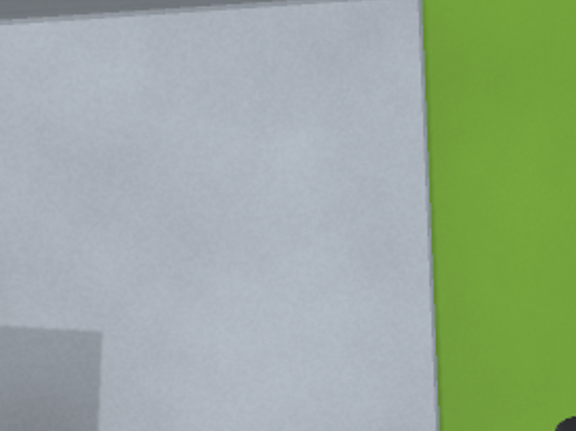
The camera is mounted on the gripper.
Query: The box near [70, 291] — depth? (in centimeters) Answer in JSON.
Result: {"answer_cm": 21.1}
Query: Point [30, 390] — depth? (in centimeters) Answer in JSON.
Result: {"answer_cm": 21.4}
Query: camera to point [290, 229] distance pls
(in centimeters) Answer in JSON.
Result: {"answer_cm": 21.2}
Query: How much distance lies between the box near [70, 291] and point [300, 201], point to point? (in centimeters) Answer in JSON.
Result: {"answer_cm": 4.2}
Query: How far would I have to move to get from point [363, 304] to point [116, 291] in a straight line? (in centimeters) Answer in JSON.
Result: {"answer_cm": 4.3}
Query: Let me know the depth of point [300, 201]. (in centimeters) Answer in JSON.
Result: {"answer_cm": 21.1}
Query: Depth of point [116, 291] from the viewer? (in centimeters) Answer in JSON.
Result: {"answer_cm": 21.2}
